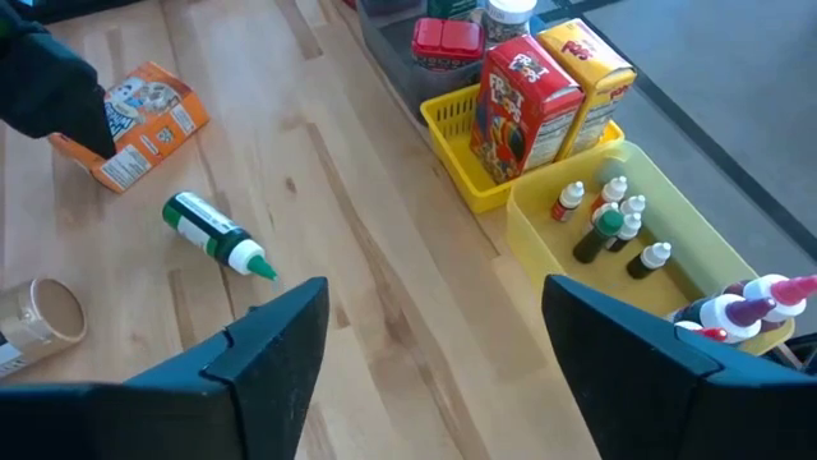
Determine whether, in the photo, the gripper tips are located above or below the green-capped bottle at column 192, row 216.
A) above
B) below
B
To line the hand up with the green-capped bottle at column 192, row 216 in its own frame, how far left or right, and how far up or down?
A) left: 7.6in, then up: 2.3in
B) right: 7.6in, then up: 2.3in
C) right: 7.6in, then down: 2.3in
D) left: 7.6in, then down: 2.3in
D
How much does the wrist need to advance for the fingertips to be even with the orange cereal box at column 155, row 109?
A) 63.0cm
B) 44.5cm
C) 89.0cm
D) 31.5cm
D
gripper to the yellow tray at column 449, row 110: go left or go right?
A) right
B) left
A
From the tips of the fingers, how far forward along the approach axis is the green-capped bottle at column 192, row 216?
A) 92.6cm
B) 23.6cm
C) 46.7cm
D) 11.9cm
B
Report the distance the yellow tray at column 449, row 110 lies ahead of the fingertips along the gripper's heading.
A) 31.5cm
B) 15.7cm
A
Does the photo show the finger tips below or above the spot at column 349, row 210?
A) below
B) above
A
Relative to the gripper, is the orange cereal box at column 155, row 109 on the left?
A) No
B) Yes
B
